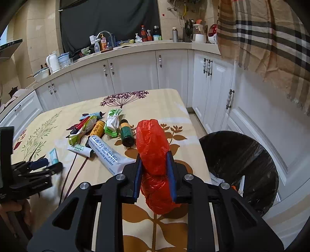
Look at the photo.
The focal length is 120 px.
Now find how far the crumpled red plastic bag at [151, 139] is from point [191, 102].
123.9 cm.

Please estimate how far point [130, 225] lies from point [251, 104].
57.6 cm.

How far off is the black liner at [238, 155] from whoever took this picture?
31.0 cm.

Where along the depth axis is the crumpled red plastic bag at [151, 139], counting from the camera?
10.6 cm.

Tell me the distance from the viewpoint to point [71, 65].
85.1 cm.

